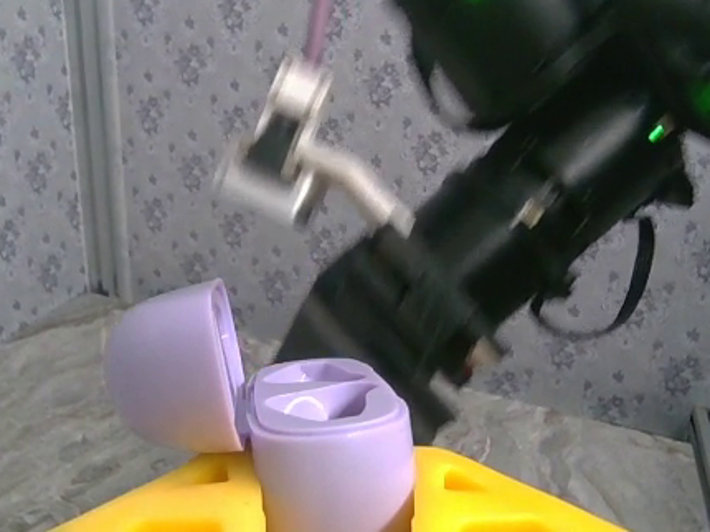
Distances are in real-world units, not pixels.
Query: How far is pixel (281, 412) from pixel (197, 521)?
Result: Roughly 1.7 centimeters in a straight line.
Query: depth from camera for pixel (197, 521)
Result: 6.9 centimeters from the camera.
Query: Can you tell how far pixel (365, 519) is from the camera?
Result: Close to 7.5 centimeters.
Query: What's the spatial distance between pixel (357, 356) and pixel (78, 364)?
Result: Roughly 56.2 centimeters in a straight line.
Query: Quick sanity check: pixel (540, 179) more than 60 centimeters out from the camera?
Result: No.
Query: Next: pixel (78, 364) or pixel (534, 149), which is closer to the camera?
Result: That's pixel (534, 149).
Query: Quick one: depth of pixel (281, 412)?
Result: I'd say 8.2 centimeters.
